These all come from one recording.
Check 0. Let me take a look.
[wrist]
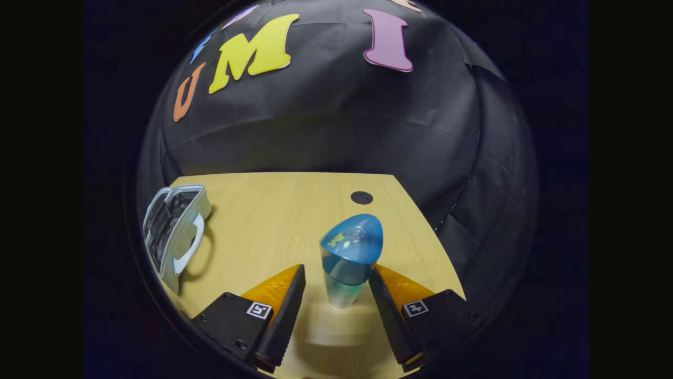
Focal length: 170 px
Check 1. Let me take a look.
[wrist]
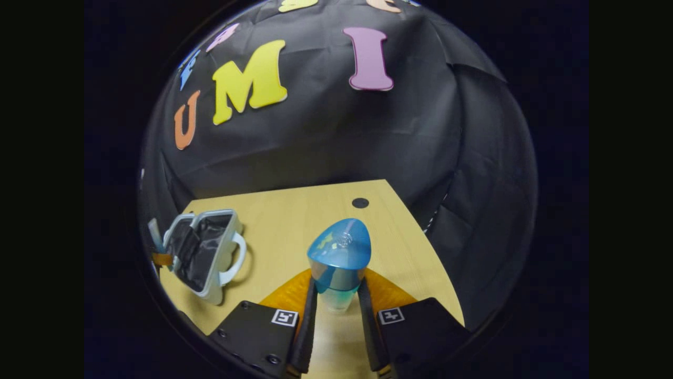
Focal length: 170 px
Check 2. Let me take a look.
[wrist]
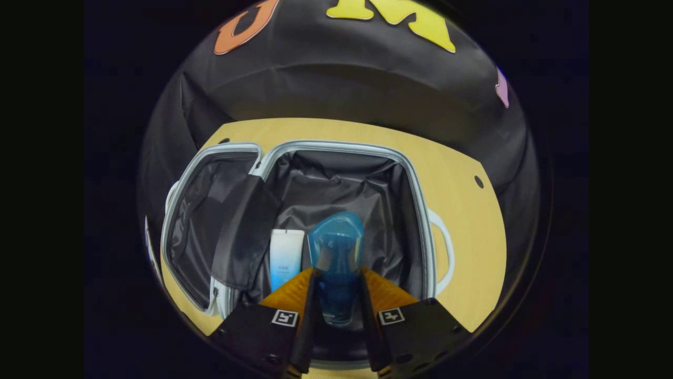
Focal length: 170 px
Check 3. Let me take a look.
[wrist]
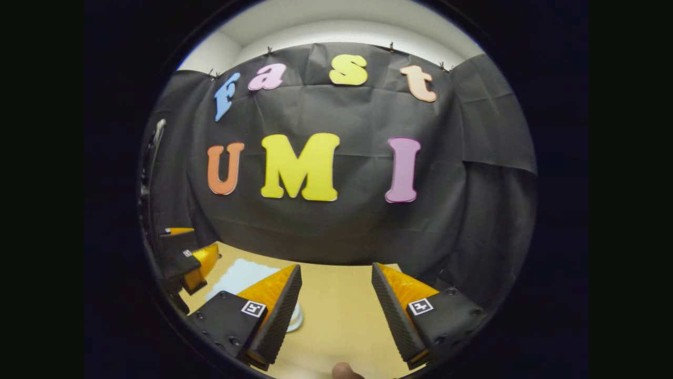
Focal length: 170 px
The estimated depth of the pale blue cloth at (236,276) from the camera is 0.640 meters.
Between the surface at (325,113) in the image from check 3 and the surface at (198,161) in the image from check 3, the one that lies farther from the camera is the surface at (198,161) in the image from check 3.
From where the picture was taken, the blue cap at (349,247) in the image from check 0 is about 0.100 meters away.
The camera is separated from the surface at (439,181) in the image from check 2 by 0.366 meters.
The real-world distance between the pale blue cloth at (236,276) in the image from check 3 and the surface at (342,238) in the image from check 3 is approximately 0.543 meters.
